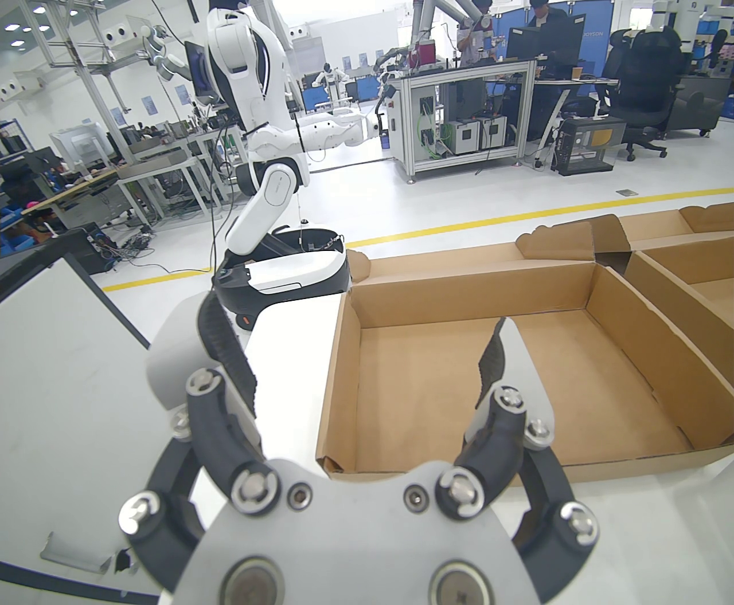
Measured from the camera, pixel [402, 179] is 2.98 m away.
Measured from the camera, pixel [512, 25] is 2.57 m away.
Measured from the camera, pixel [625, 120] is 2.33 m away.
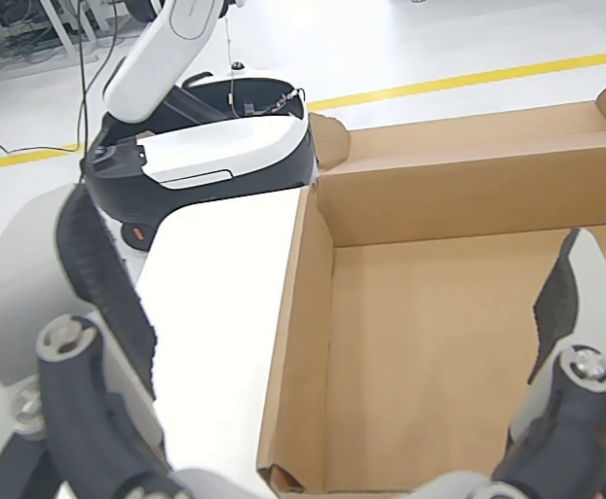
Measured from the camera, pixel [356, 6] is 2.84 m away.
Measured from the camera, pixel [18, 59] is 3.39 m away.
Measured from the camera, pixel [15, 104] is 2.84 m away.
